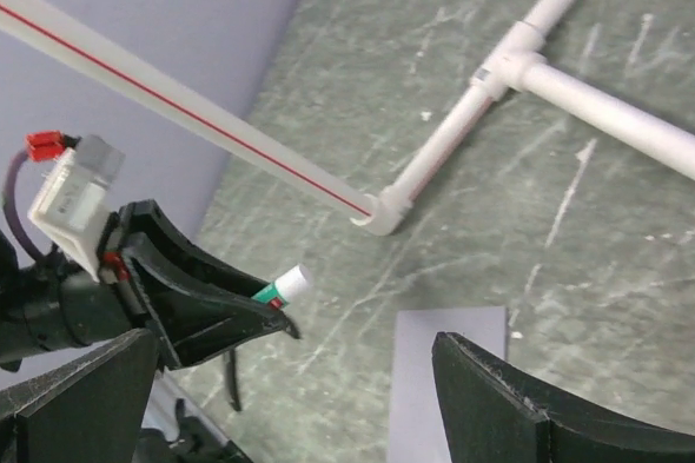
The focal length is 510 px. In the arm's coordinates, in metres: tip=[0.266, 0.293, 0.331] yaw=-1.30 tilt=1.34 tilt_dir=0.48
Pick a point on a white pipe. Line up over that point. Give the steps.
White pipe: at (206, 120)
Spot straight below the gripper: (603, 427)
Gap right in the image ≈ -0.146 m
Gap up in the image ≈ 0.196 m
Image right, in the arm's axes = (cos(yaw), sin(yaw)) = (cos(-1.30), sin(-1.30)) = (0.267, -0.964)
Image up, in the arm's axes = (-sin(yaw), cos(yaw)) = (0.964, 0.267)
Move = gap right · image right + gap up · image up = -0.146 · (0.267, -0.964) + 0.196 · (0.964, 0.267) = (0.150, 0.193) m
New position = tip + move = (0.266, 0.293) + (0.150, 0.193) = (0.416, 0.486) m
Distance to move = √(0.150² + 0.193²) = 0.244 m
Lined up already (within 0.02 m)? 0.244 ≥ 0.02, so no
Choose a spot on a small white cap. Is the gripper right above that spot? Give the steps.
Small white cap: at (292, 283)
Spot straight below the gripper: (603, 427)
Gap right in the image ≈ -0.134 m
Gap up in the image ≈ 0.093 m
Image right, in the arm's axes = (cos(yaw), sin(yaw)) = (cos(-1.30), sin(-1.30)) = (0.267, -0.964)
Image up, in the arm's axes = (-sin(yaw), cos(yaw)) = (0.964, 0.267)
Move = gap right · image right + gap up · image up = -0.134 · (0.267, -0.964) + 0.093 · (0.964, 0.267) = (0.054, 0.154) m
New position = tip + move = (0.266, 0.293) + (0.054, 0.154) = (0.320, 0.447) m
Distance to move = √(0.054² + 0.154²) = 0.163 m
Lined up (within 0.02 m)? 0.163 ≥ 0.02, so no
